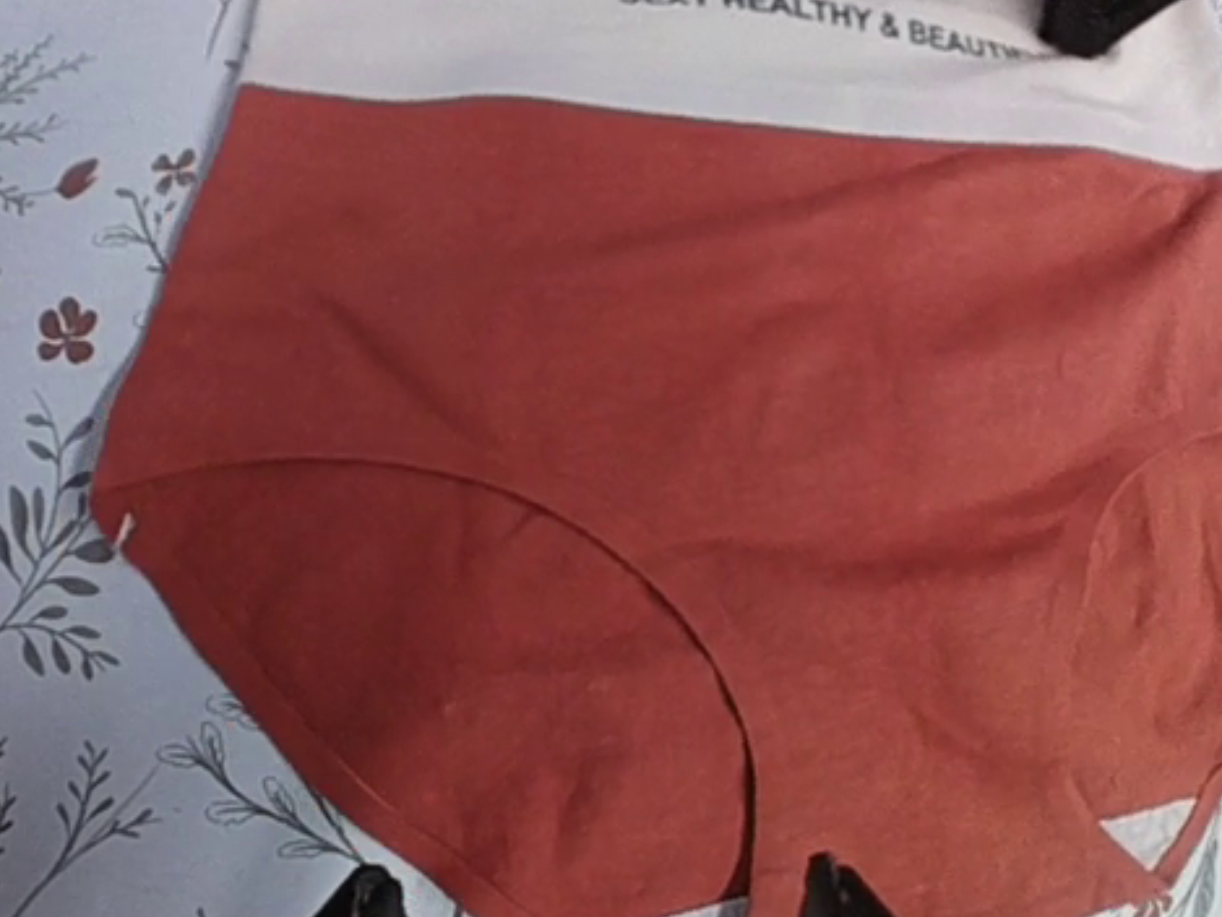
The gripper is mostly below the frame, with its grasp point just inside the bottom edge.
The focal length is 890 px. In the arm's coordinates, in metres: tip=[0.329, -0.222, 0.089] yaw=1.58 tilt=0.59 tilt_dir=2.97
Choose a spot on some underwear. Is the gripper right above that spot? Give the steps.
Underwear: at (728, 418)
Spot straight below the gripper: (559, 761)
Gap right in the image ≈ 0.037 m
Gap up in the image ≈ 0.072 m
Image right, in the arm's axes = (cos(yaw), sin(yaw)) = (cos(1.58), sin(1.58)) = (-0.009, 1.000)
Image up, in the arm's axes = (-sin(yaw), cos(yaw)) = (-1.000, -0.009)
Move = gap right · image right + gap up · image up = 0.037 · (-0.009, 1.000) + 0.072 · (-1.000, -0.009) = (-0.072, 0.036) m
Target = tip + move = (0.329, -0.222) + (-0.072, 0.036) = (0.257, -0.186) m
Length of the move = √((-0.072)² + 0.036²) = 0.080 m
Lined up (within 0.02 m)? 0.080 ≥ 0.02, so no
